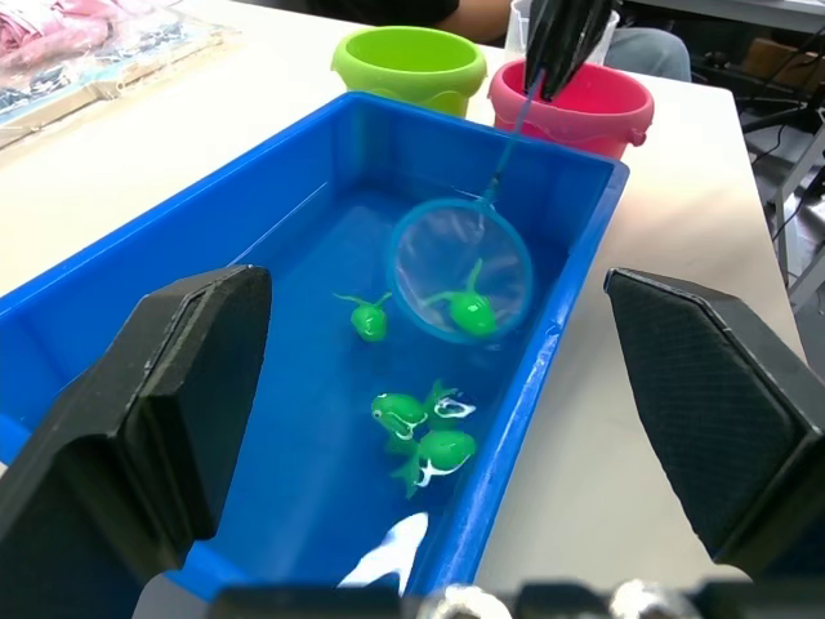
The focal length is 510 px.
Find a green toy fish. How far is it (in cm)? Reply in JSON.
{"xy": [471, 310], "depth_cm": 24.8}
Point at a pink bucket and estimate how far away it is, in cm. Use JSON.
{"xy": [600, 115], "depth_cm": 29.9}
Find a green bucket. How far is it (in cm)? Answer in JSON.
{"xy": [445, 74], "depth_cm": 33.9}
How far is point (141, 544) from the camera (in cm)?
6.2
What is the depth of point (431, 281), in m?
0.266
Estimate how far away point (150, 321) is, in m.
0.066
